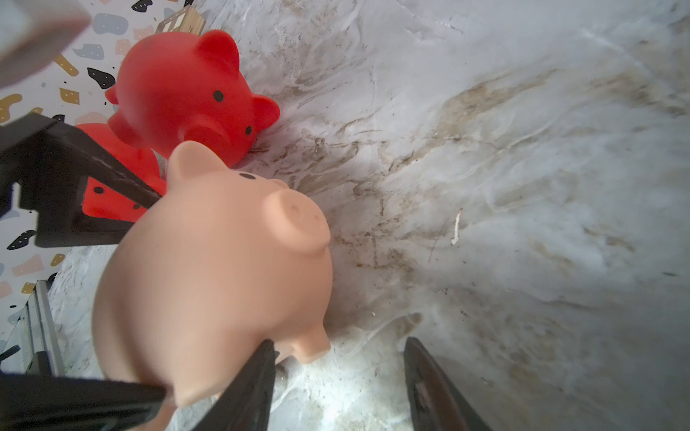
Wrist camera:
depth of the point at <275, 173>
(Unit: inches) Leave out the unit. 8.6
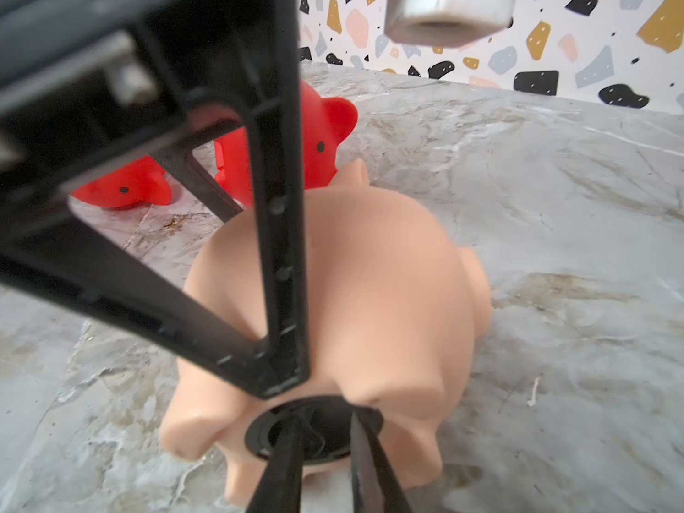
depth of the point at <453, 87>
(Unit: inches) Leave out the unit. 18.7
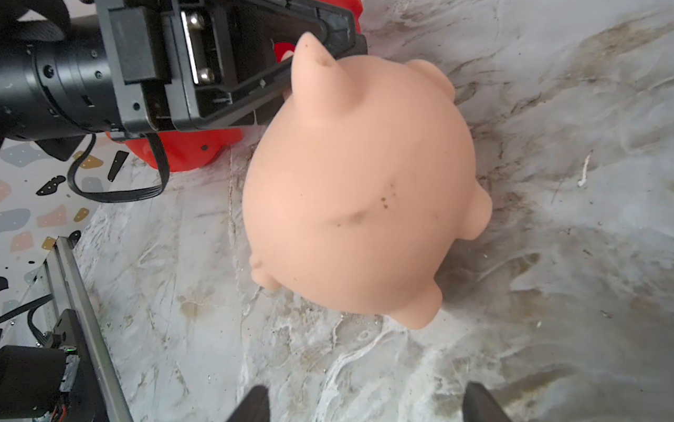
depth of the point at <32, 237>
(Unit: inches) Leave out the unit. 24.9
